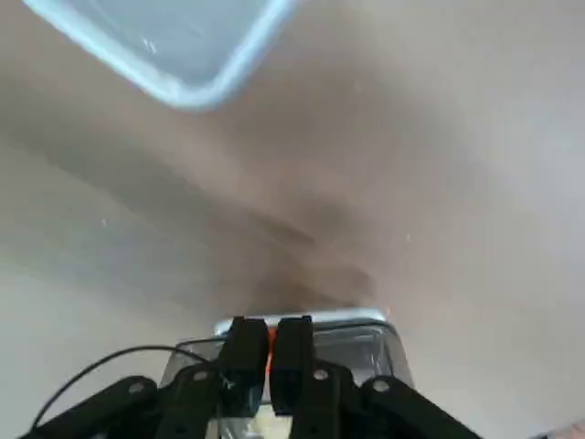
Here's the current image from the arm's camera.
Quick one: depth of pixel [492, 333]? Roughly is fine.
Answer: I'd estimate 27 cm.
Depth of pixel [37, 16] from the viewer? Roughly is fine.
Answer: Its depth is about 16 cm.
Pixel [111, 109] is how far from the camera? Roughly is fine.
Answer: It's about 18 cm away.
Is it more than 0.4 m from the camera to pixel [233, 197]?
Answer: no
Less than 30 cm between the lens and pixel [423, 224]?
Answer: yes
